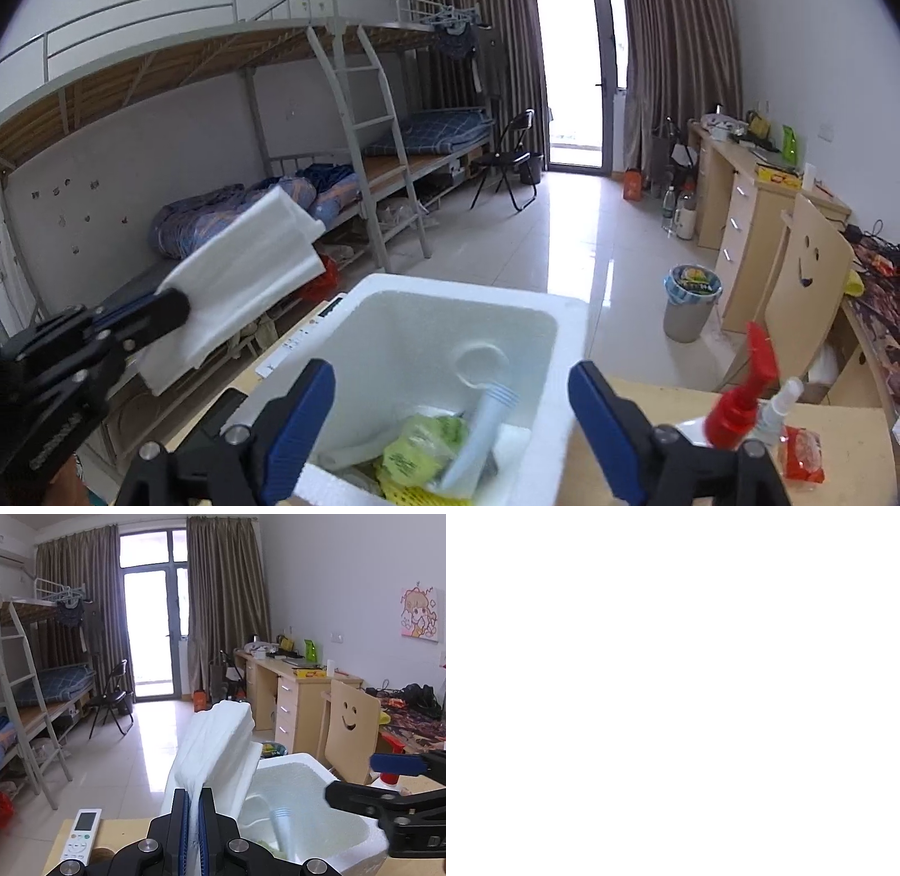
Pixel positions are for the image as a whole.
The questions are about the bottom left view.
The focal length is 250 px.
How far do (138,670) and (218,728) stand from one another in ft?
11.986

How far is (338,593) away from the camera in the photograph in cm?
183.7

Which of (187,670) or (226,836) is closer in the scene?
(226,836)

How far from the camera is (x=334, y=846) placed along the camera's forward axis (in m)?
0.220

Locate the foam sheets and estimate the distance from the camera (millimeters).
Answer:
(214, 748), 138 millimeters

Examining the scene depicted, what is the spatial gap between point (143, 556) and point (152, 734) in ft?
8.428

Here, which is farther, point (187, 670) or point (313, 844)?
point (187, 670)

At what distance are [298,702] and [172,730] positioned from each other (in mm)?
1454

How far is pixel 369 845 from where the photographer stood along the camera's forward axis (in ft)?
0.509

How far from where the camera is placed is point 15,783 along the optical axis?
1348mm

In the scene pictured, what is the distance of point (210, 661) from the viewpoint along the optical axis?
11.219ft

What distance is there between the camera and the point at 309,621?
2.412 m

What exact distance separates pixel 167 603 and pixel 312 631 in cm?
204.8

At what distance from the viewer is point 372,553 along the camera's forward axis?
4.335 ft

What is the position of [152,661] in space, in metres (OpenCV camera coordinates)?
(-1.012, -0.510, 3.582)

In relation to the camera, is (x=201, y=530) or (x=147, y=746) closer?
(x=147, y=746)

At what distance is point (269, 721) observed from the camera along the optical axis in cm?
258.2

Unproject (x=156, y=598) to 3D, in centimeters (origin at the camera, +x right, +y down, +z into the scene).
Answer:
(-89.9, -141.3, 337.1)
